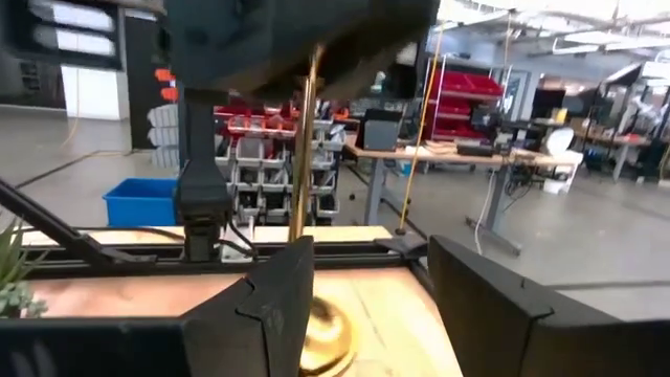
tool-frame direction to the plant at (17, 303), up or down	Down.
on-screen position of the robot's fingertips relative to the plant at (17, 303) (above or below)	Above.
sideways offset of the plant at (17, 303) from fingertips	34.7 cm left.
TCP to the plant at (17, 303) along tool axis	19.5 cm.
